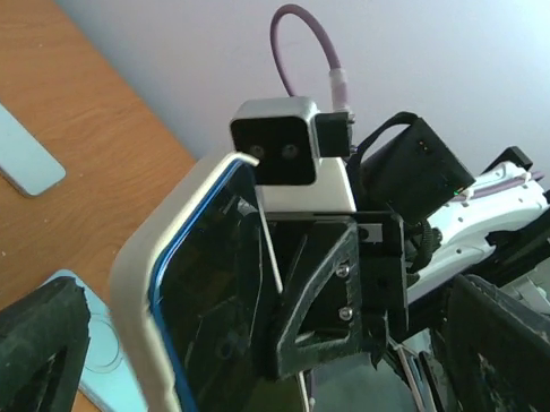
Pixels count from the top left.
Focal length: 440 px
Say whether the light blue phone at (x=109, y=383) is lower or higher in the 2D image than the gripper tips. lower
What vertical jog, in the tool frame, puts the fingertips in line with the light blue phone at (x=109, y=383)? 11.4 in down
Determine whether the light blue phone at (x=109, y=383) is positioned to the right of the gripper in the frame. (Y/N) N
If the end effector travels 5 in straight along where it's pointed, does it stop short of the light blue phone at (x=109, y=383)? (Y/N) Y
